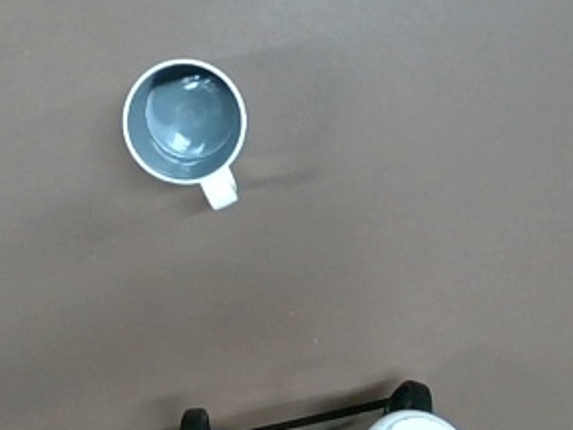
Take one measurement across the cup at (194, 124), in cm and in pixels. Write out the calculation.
Actual size ≈ 8.8 cm
Edges: (165, 179), (222, 75)
Size in the image = sqrt((222 - 165)^2 + (179 - 75)^2) = 119 px
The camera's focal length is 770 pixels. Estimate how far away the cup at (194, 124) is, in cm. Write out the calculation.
Depth = focal length * actual size / size in the image = 770 * 8.8 / 119 = 56.9 cm
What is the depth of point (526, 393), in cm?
63.8
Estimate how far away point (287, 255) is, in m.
0.620
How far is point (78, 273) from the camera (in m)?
0.626
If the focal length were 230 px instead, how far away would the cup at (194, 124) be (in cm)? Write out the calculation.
Depth = focal length * actual size / size in the image = 230 * 8.8 / 119 = 17.0 cm
